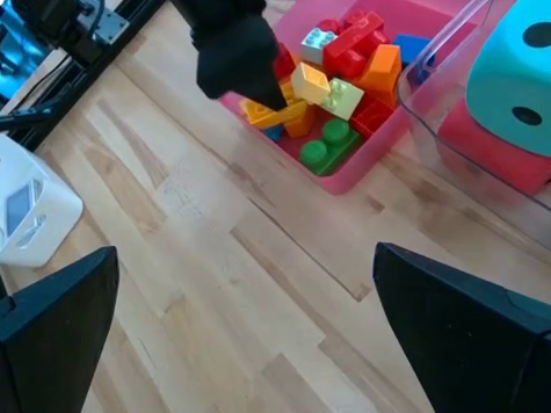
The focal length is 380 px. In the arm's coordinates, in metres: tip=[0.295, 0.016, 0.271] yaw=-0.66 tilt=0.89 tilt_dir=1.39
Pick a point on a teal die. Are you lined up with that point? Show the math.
Teal die: pixel (529, 86)
Spot straight below the gripper: (390, 331)
Gap right in the picture ≈ 0.112 m
Gap up in the picture ≈ 0.118 m
Picture right, in the arm's axes = (cos(yaw), sin(yaw)) = (cos(-0.66), sin(-0.66)) = (0.790, -0.613)
Picture up, in the arm's axes = (-sin(yaw), cos(yaw)) = (0.613, 0.790)
Move = gap right × picture right + gap up × picture up = 0.112 × (0.790, -0.613) + 0.118 × (0.613, 0.790) = (0.161, 0.025) m
Goal = tip + move = (0.295, 0.016) + (0.161, 0.025) = (0.456, 0.041) m
Distance to move = √(0.161² + 0.025²) = 0.163 m
Lined up (within 0.02 m)? 0.163 ≥ 0.02, so no
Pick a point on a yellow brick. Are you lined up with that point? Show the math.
Yellow brick: pixel (310, 84)
Spot straight below the gripper: (390, 331)
Gap right in the picture ≈ -0.027 m
Gap up in the picture ≈ 0.227 m
Picture right, in the arm's axes = (cos(yaw), sin(yaw)) = (cos(-0.66), sin(-0.66)) = (0.790, -0.613)
Picture up, in the arm's axes = (-sin(yaw), cos(yaw)) = (0.613, 0.790)
Move = gap right × picture right + gap up × picture up = -0.027 × (0.790, -0.613) + 0.227 × (0.613, 0.790) = (0.118, 0.196) m
Goal = tip + move = (0.295, 0.016) + (0.118, 0.196) = (0.413, 0.212) m
Distance to move = √(0.118² + 0.196²) = 0.229 m
Lined up (within 0.02 m)? 0.229 ≥ 0.02, so no
